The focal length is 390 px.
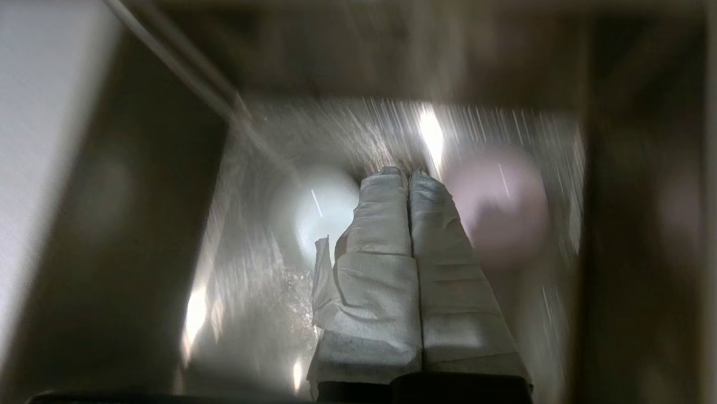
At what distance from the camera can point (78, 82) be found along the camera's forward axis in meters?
0.381

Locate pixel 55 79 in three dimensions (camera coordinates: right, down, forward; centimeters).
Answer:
(-29.4, -11.8, 38.4)

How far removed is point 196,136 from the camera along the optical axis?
1.681 ft

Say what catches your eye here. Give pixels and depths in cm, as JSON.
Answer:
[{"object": "white bowl", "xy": [317, 211], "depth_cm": 50.8}]

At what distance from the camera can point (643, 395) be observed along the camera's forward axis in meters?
0.279

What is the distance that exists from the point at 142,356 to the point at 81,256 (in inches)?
5.42

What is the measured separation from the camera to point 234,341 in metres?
0.488

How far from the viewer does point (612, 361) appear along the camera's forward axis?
0.329 m

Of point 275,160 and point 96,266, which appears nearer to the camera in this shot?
point 96,266

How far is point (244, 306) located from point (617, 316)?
40.8cm

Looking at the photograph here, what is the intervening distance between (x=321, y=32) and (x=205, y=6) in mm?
126

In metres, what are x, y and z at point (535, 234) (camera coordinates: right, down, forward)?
(0.204, 0.038, 0.447)

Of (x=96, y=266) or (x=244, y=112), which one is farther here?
(x=244, y=112)

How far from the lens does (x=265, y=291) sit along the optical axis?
498 millimetres

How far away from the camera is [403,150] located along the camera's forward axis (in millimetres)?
503

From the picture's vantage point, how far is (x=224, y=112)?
0.559m

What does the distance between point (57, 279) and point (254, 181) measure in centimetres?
24.8
